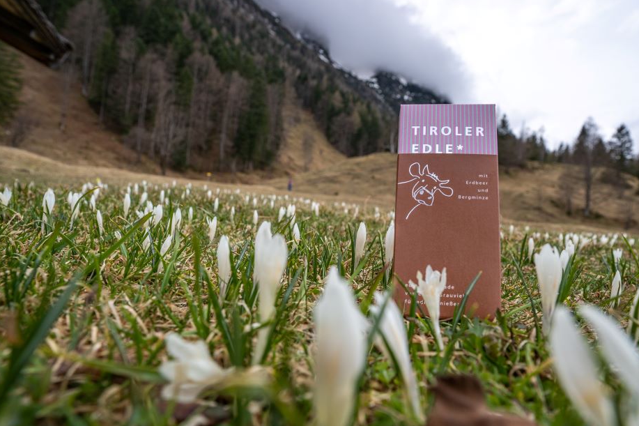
Q1. Measured side to side, is the chocolate bar package at column 449, row 204 larger than 31 millimeters? Return a boolean.
A1. True

Q2. The pink label at column 447, row 129 — how long is it, in millimeters? A rough figure will do.
A2. 70 millimeters.

Q3. I'm curious how long the chocolate bar package at column 449, row 204 is. Give it in millimeters. A rough figure will do.
A3. 155 millimeters.

Q4. Which sits closer to the camera, the chocolate bar package at column 449, row 204 or the white crocus flower at column 336, row 359, in this frame?
A4. The white crocus flower.

